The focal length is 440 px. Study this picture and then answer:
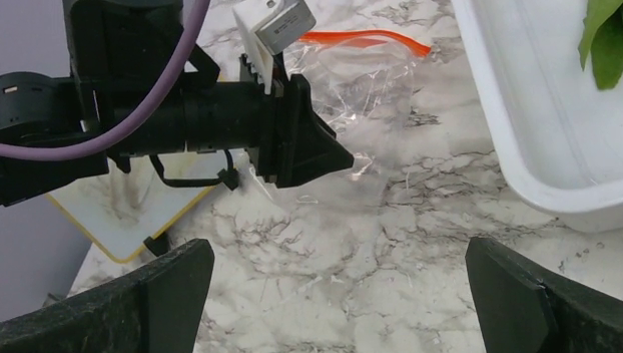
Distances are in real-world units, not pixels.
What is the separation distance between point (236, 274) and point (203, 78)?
0.296m

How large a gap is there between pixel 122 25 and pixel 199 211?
0.392 m

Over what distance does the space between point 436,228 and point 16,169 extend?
34.7 cm

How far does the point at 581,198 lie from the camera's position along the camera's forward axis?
0.236 metres

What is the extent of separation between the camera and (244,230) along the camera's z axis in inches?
22.90

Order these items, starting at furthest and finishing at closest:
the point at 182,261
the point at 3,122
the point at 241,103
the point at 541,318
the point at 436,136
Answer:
the point at 436,136 → the point at 241,103 → the point at 3,122 → the point at 182,261 → the point at 541,318

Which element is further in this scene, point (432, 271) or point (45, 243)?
point (45, 243)

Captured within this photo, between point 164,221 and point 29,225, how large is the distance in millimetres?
264

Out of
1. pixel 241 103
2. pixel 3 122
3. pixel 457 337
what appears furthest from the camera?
pixel 457 337

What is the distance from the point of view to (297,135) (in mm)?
366

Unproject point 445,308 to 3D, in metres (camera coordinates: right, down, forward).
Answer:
(0.127, 0.125, 0.396)

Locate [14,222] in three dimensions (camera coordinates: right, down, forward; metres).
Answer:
(-0.456, 0.072, 0.717)

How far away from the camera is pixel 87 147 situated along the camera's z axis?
0.959 feet

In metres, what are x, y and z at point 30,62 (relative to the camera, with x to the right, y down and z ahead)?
(-0.421, -0.171, 0.708)

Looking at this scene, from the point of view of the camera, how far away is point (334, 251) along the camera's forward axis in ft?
1.612

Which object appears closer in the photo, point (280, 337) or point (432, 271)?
point (432, 271)

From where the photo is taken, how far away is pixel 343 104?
0.571 m

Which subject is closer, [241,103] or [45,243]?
[241,103]

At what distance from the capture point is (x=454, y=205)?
43.1 cm

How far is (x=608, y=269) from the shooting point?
1.089 feet

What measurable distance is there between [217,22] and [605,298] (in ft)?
2.728

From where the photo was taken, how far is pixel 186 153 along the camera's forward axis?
60.5 cm

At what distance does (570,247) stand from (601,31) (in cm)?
20.3
